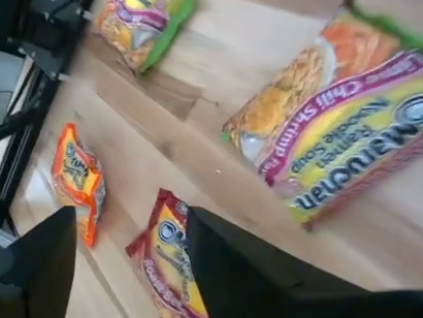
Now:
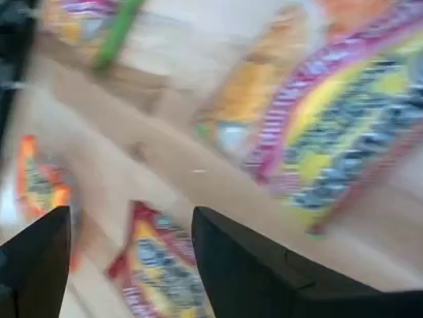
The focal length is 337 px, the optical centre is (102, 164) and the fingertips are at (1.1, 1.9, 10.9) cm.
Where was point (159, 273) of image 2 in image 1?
[176, 250]
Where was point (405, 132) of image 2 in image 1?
[382, 158]
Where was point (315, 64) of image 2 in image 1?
[325, 97]
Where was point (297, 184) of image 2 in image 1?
[299, 189]
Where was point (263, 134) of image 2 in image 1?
[278, 146]
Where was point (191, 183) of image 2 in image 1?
[210, 180]
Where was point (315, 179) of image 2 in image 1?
[313, 186]
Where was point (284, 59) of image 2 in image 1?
[302, 89]
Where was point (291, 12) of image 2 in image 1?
[313, 54]
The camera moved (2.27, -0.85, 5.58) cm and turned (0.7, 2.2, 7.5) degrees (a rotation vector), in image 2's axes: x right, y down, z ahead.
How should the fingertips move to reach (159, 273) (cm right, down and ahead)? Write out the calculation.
Match in image 1: (176, 250)
Lens distortion: small
With the camera's turn undone = (176, 250) rotated by (-0.7, -2.2, -7.5) degrees = (174, 244)
Disparity in y = 244 - 273 = -29 px
Pixels from centre = 244 - 164 = 80 px
Depth = (focal length * move down - pixels from centre * move ahead) / disparity = (337 * (-0.85) - 80 * 5.58) / (-29) = (-286.45 - 446.4) / (-29) = -732.85 / (-29) = 25.3 cm
Right of the camera = (x - centre x) * depth / focal length = (159 - 102) * 25.3 / 337 = 4.3 cm
Down from the camera = (y - centre y) * depth / focal length = (273 - 164) * 25.3 / 337 = 8.2 cm
From the fingertips = (right, down, depth) - fingertips = (4.3, 8.2, 25.3) - (1.1, 1.9, 10.9) = (3.2, 6.3, 14.4) cm
Between the fingers? no
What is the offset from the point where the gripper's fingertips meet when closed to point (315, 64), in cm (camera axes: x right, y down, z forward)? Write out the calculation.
Match in image 1: (325, 97)
Lens distortion: small, but there's too little parallax to triangulate reliably
Depth by eye ~ 18.1 cm
Right of the camera ~ 11.6 cm
Down from the camera ~ -5.4 cm
From the fingertips = (right, down, depth) - fingertips = (11.6, -5.4, 18.1) - (1.1, 1.9, 10.9) = (10.5, -7.3, 7.2) cm
Between the fingers? no
